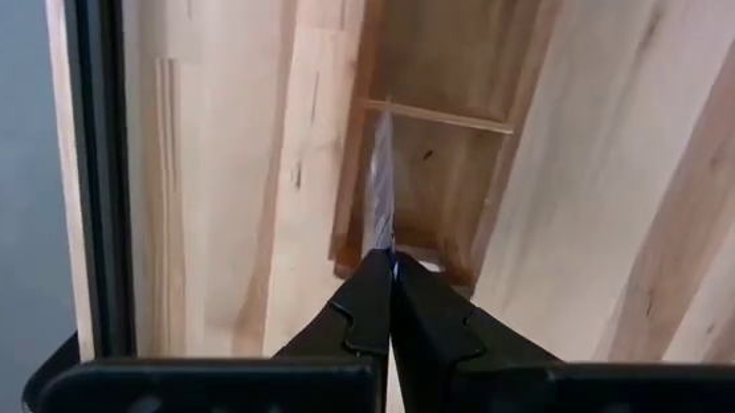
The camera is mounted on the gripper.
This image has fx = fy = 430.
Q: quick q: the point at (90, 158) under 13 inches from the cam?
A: Yes.
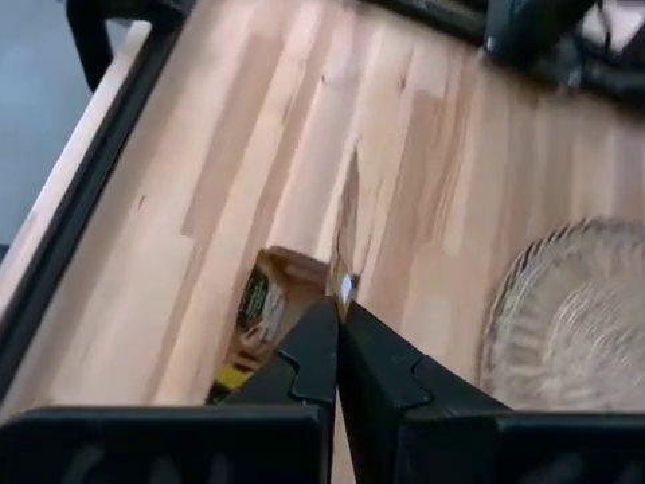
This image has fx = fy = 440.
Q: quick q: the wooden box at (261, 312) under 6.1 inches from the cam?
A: No.
